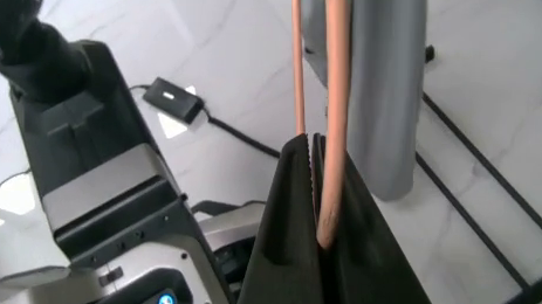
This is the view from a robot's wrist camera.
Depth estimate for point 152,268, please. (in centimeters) approx. 42cm
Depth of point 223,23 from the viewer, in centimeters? approx. 146cm
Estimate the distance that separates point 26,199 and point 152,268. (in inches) approx. 43in
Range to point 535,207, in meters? approx. 0.99m
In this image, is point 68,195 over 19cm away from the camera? yes
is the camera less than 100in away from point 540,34 yes
